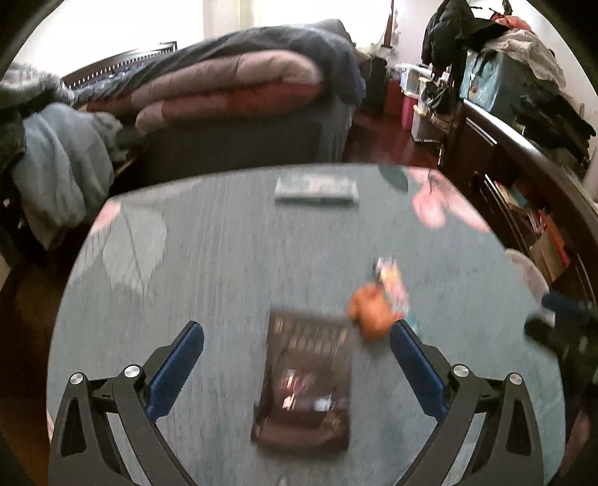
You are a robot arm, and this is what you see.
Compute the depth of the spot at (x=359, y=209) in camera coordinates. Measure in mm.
Approx. 251 mm
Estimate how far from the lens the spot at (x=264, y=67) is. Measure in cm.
Approx. 35.0 cm
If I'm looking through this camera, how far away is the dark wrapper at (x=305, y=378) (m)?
Approx. 0.119 m
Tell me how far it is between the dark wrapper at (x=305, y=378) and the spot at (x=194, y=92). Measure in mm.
Approx. 632 mm
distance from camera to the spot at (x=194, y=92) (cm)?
Approx. 42.8 cm
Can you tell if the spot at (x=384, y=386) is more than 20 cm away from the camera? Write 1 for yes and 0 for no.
0
